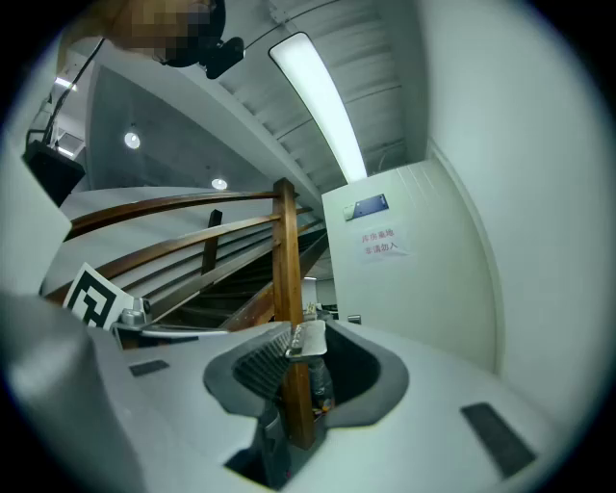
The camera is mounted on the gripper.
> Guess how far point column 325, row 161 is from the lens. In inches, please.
approximately 53.2 inches
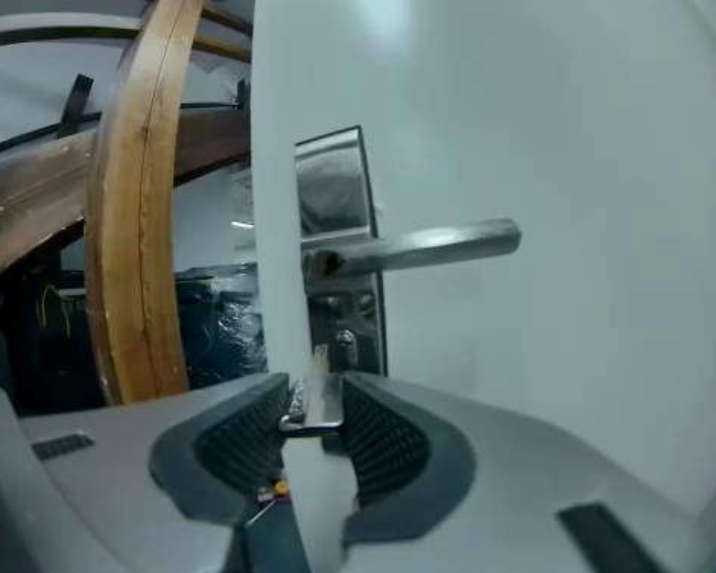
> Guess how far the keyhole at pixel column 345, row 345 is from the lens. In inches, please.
approximately 7.8 inches
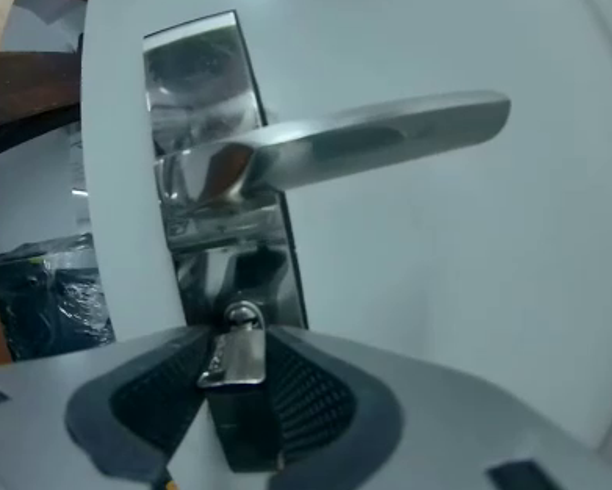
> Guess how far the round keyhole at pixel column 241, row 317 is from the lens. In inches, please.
approximately 4.8 inches
